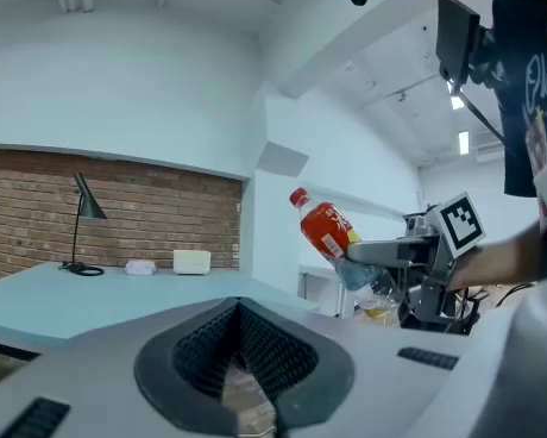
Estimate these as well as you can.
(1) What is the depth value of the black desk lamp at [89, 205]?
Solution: 0.58 metres.
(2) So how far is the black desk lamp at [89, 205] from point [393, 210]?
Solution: 3.73 metres.
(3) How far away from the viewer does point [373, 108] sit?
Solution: 2.59 metres.
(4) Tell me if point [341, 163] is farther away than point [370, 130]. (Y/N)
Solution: N.
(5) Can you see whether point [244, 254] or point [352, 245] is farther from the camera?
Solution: Point [244, 254].
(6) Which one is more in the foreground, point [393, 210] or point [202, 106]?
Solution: Point [202, 106].
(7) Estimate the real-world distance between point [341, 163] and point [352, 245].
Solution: 2.02 metres.
